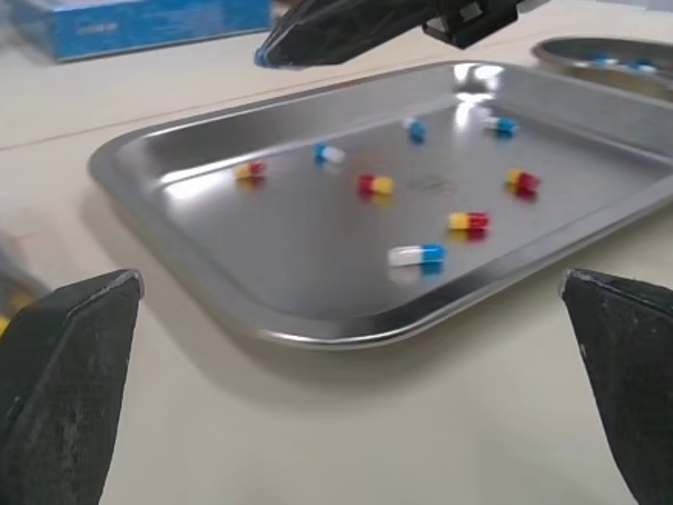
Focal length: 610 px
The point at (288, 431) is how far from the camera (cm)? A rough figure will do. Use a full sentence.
The point at (288, 431) appears at a camera distance of 18 centimetres.

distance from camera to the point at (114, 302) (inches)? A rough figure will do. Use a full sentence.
The point at (114, 302) appears at a camera distance of 3 inches.

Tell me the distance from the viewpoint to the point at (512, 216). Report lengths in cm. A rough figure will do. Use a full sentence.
The distance from the camera to the point at (512, 216) is 30 centimetres.

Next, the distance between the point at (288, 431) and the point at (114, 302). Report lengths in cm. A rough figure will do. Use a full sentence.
A straight line from the point at (288, 431) to the point at (114, 302) would be 10 centimetres long.

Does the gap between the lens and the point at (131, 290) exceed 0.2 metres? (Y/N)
N

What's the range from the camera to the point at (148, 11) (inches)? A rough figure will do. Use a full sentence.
The range from the camera to the point at (148, 11) is 22 inches.

